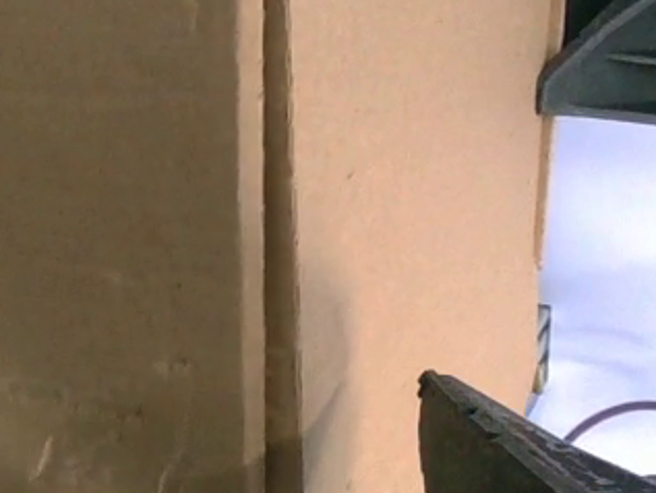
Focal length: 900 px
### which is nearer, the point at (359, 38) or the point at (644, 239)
the point at (359, 38)

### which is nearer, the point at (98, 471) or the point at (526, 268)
the point at (98, 471)

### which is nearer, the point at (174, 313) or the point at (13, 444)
the point at (174, 313)

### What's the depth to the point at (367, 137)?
0.164 m

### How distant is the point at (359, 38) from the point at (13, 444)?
0.096 m

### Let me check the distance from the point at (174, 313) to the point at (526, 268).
0.231 m

